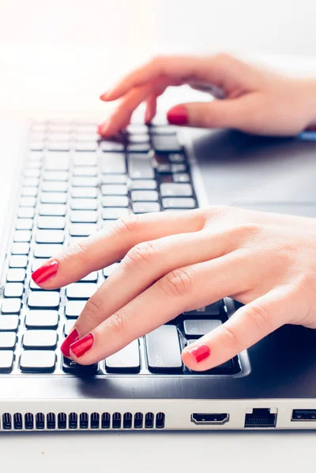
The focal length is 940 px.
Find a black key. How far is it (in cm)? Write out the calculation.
Pixel: (163, 349)
Opposite edges: (162, 325), (165, 370)
Apparent size = sqrt((165 - 162)^2 + (370 - 325)^2) = 45 px
Real size: about 1.9 cm
Distance = focal length * real size / apparent size = 940 * 1.9 / 45 = 39.7 cm
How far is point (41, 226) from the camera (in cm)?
48.4
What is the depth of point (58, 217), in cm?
49.6
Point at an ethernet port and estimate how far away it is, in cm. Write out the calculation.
Pixel: (261, 418)
Opposite edges: (245, 420), (276, 416)
Apparent size = sqrt((276 - 245)^2 + (420 - 416)^2) = 31 px
Real size: about 1.3 cm
Distance = focal length * real size / apparent size = 940 * 1.3 / 31 = 39.4 cm
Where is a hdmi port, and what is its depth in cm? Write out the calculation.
Pixel: (209, 418)
Opposite edges: (191, 418), (228, 418)
Apparent size = 228 - 191 = 37 px
Real size: about 1.5 cm
Distance = focal length * real size / apparent size = 940 * 1.5 / 37 = 38.1 cm
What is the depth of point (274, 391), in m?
0.39
